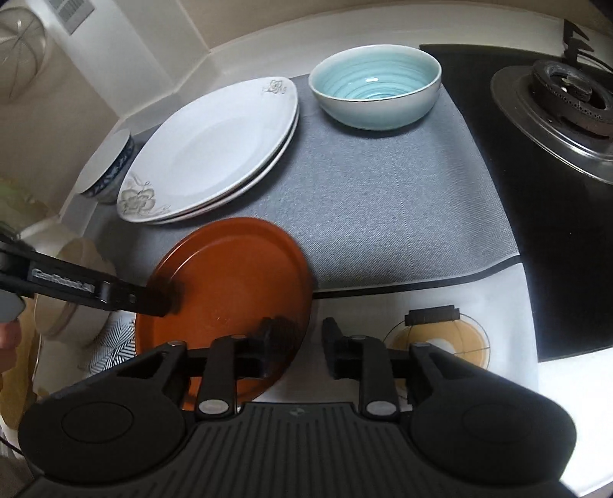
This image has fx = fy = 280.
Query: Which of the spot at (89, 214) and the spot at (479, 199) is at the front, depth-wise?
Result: the spot at (479, 199)
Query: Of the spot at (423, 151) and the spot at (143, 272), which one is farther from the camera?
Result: the spot at (143, 272)
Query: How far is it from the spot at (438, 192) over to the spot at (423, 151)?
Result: ~4.6 centimeters
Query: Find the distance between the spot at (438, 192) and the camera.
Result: ~18.5 centimeters
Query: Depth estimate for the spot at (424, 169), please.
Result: ~19.9 centimeters
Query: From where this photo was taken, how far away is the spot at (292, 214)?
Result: ~22.1 centimeters
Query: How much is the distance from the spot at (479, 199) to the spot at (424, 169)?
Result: ~5.0 centimeters
